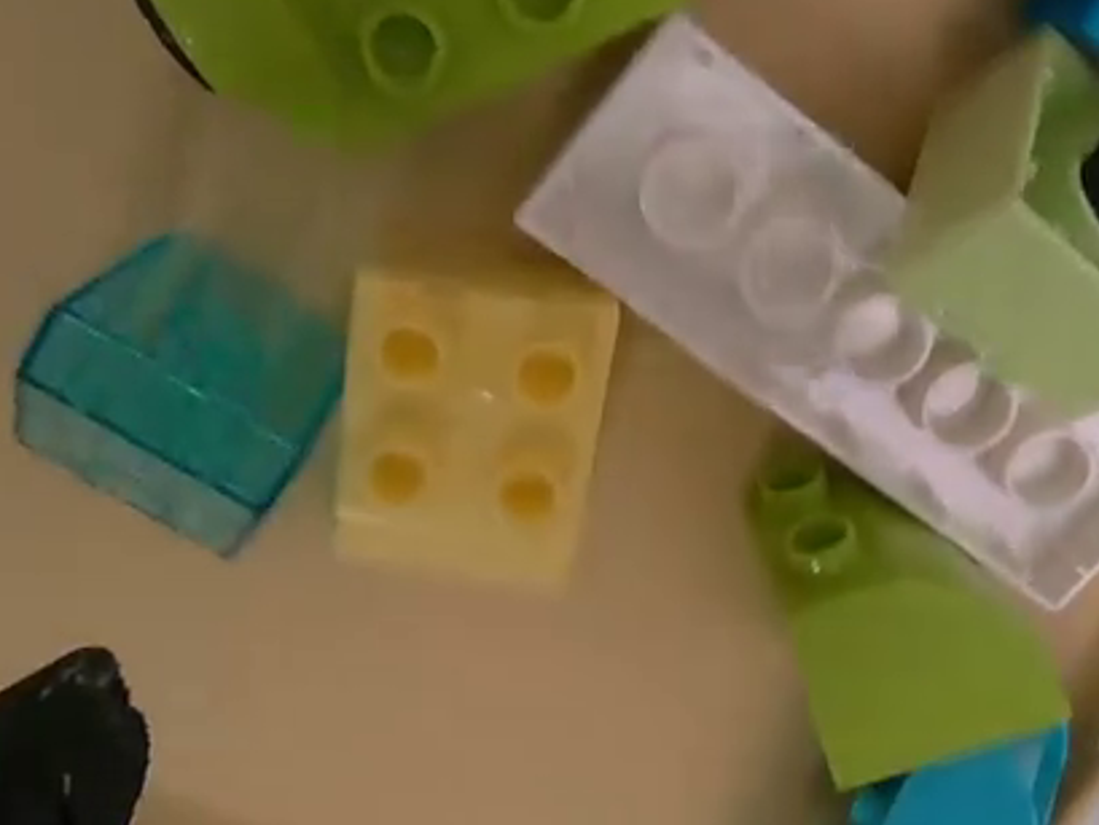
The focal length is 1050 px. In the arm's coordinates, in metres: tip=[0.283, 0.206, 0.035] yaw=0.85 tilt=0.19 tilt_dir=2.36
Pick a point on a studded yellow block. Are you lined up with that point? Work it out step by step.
Studded yellow block: at (476, 374)
Spot straight below the gripper: (616, 449)
Error right in the picture ≈ -0.017 m
Error up in the picture ≈ 0.018 m
Picture right, in the arm's axes = (cos(yaw), sin(yaw)) = (cos(0.85), sin(0.85)) = (0.660, 0.751)
Picture up, in the arm's axes = (-sin(yaw), cos(yaw)) = (-0.751, 0.660)
Move = error right × picture right + error up × picture up = -0.017 × (0.660, 0.751) + 0.018 × (-0.751, 0.660) = (-0.025, -0.001) m
Goal = tip + move = (0.283, 0.206) + (-0.025, -0.001) = (0.258, 0.205) m
Length of the move = √((-0.025)² + (-0.001)²) = 0.025 m
Lined up (within 0.02 m)? 0.025 ≥ 0.02, so no
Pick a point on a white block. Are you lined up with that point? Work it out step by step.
White block: at (697, 197)
Spot straight below the gripper: (616, 449)
Error right in the picture ≈ 0.010 m
Error up in the picture ≈ 0.040 m
Picture right, in the arm's axes = (cos(yaw), sin(yaw)) = (cos(0.85), sin(0.85)) = (0.660, 0.751)
Picture up, in the arm's axes = (-sin(yaw), cos(yaw)) = (-0.751, 0.660)
Move = error right × picture right + error up × picture up = 0.010 × (0.660, 0.751) + 0.040 × (-0.751, 0.660) = (-0.023, 0.034) m
Goal = tip + move = (0.283, 0.206) + (-0.023, 0.034) = (0.260, 0.240) m
Length of the move = √((-0.023)² + 0.034²) = 0.041 m
Lined up (within 0.02 m)? 0.041 ≥ 0.02, so no
